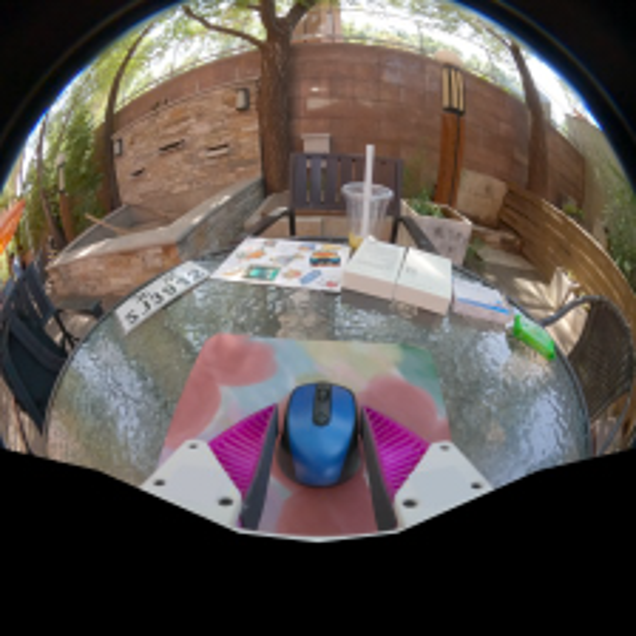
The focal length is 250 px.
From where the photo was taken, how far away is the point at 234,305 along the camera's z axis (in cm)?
32.1

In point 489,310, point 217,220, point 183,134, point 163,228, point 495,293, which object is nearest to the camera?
point 489,310

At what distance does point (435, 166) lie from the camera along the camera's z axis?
8.246 feet

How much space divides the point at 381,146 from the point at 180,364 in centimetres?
323.8

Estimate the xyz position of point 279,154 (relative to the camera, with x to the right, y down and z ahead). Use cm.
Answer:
(-44.4, -186.2, 238.2)

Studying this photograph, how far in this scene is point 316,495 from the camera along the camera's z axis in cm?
15.1

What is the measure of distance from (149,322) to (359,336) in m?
0.29

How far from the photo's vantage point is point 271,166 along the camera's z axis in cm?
244.7

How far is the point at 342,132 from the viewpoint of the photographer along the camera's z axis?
238.4cm

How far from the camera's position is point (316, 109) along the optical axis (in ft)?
7.19

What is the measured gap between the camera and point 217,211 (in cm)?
170.6

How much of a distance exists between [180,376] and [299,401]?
154 mm

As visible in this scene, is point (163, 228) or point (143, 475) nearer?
point (143, 475)

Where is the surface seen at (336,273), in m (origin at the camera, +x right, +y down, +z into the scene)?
(0.028, -0.066, 0.375)

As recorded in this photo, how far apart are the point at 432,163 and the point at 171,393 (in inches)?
137.21

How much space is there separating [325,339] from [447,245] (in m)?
1.50

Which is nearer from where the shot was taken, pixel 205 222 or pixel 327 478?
pixel 327 478

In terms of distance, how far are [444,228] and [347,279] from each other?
135.0 cm

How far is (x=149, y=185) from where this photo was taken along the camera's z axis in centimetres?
258.5

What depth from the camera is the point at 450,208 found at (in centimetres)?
155.6

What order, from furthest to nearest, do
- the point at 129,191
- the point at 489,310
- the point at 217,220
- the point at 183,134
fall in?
the point at 129,191, the point at 183,134, the point at 217,220, the point at 489,310

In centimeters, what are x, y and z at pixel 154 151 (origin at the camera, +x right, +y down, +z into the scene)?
(-227.3, -229.6, 223.5)

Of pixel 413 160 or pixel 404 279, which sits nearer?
pixel 404 279
